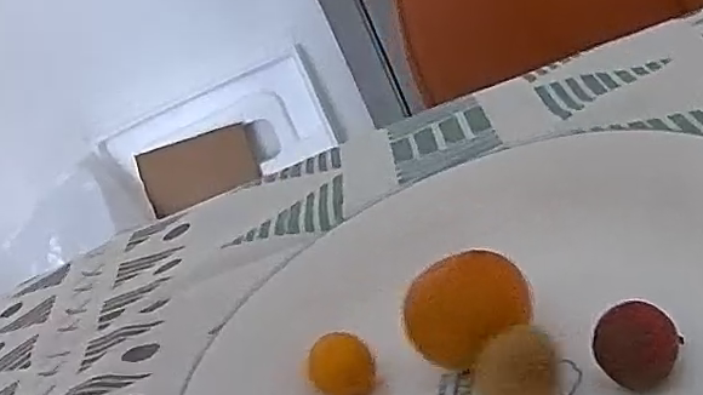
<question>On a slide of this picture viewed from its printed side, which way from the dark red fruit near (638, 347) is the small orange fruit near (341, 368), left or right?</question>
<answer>left</answer>
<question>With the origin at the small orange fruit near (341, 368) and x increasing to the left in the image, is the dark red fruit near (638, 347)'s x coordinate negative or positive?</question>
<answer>negative</answer>
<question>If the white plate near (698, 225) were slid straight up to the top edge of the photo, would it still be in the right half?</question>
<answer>yes</answer>
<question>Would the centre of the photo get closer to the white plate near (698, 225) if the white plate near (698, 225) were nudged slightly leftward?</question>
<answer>yes</answer>
